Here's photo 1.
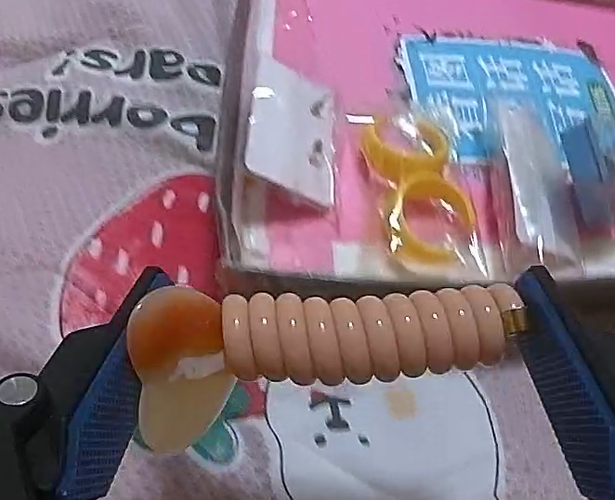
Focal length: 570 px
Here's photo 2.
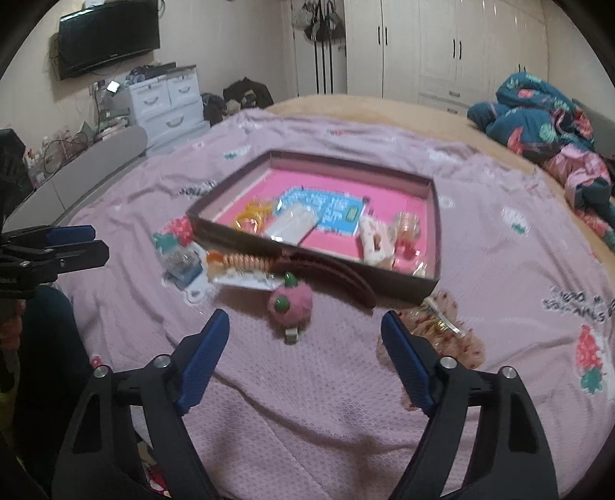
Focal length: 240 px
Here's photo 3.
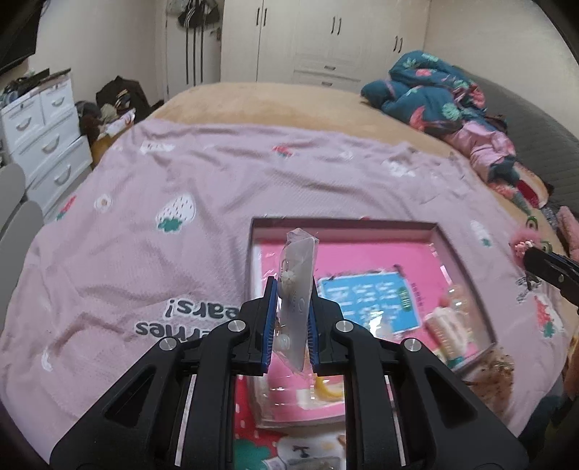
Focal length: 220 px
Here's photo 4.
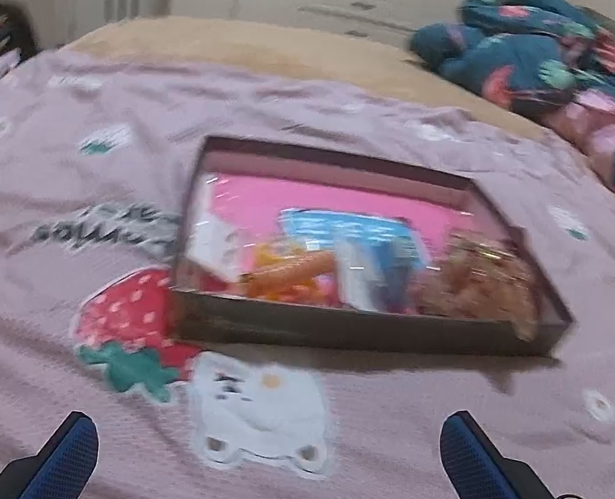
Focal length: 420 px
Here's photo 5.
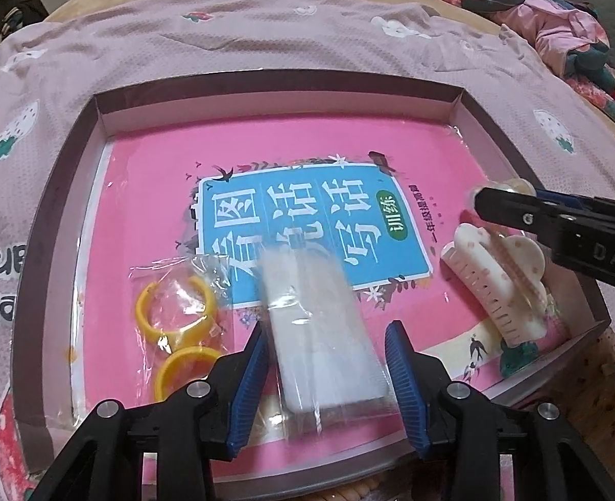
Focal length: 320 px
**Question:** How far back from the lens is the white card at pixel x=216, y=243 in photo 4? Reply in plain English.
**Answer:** Looking through the camera, the white card at pixel x=216, y=243 in photo 4 is about 29.8 cm away.

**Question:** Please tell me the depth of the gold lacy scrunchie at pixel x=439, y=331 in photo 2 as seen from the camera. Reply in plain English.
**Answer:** The gold lacy scrunchie at pixel x=439, y=331 in photo 2 is at a depth of 15.3 cm.

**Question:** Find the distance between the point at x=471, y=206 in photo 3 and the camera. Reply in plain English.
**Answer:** The point at x=471, y=206 in photo 3 appears at a camera distance of 42.1 cm.

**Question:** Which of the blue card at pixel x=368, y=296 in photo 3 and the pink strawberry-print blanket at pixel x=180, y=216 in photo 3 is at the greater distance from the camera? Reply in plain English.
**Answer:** Comparing how far the blue card at pixel x=368, y=296 in photo 3 and the pink strawberry-print blanket at pixel x=180, y=216 in photo 3 are from the camera, the farther is the pink strawberry-print blanket.

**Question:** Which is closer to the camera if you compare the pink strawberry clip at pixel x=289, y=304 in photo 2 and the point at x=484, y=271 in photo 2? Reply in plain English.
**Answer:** Checking the pink strawberry clip at pixel x=289, y=304 in photo 2 against the point at x=484, y=271 in photo 2, the one with less depth is the pink strawberry clip at pixel x=289, y=304 in photo 2.

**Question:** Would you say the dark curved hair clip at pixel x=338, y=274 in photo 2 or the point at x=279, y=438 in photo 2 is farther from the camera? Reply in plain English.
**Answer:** Comparing the point at x=279, y=438 in photo 2 and the dark curved hair clip at pixel x=338, y=274 in photo 2, the more distant object is the dark curved hair clip at pixel x=338, y=274 in photo 2.

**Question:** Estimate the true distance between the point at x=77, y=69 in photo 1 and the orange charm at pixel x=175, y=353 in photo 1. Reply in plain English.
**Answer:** A string stretched from the point at x=77, y=69 in photo 1 to the orange charm at pixel x=175, y=353 in photo 1 would measure 19.2 cm.

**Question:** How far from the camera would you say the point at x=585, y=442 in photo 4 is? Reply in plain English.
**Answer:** Measured from the camera, the point at x=585, y=442 in photo 4 is 23.0 cm away.

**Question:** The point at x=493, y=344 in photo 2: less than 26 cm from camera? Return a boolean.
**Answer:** true

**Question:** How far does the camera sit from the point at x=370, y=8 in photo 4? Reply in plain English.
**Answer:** By my estimate, the point at x=370, y=8 in photo 4 is 241.2 cm from the camera.

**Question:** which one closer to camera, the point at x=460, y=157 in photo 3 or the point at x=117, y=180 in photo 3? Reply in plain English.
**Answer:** Between the point at x=460, y=157 in photo 3 and the point at x=117, y=180 in photo 3, the one more in the foreground is the point at x=117, y=180 in photo 3.

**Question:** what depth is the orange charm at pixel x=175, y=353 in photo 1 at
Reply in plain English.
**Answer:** By my estimate, the orange charm at pixel x=175, y=353 in photo 1 is 10.0 cm from the camera.

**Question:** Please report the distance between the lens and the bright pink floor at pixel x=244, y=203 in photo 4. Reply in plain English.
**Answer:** The range from the camera to the bright pink floor at pixel x=244, y=203 in photo 4 is 37.7 cm.

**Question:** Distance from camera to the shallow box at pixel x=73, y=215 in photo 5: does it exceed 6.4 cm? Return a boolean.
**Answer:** true

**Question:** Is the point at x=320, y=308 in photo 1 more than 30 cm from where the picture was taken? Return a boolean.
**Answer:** false

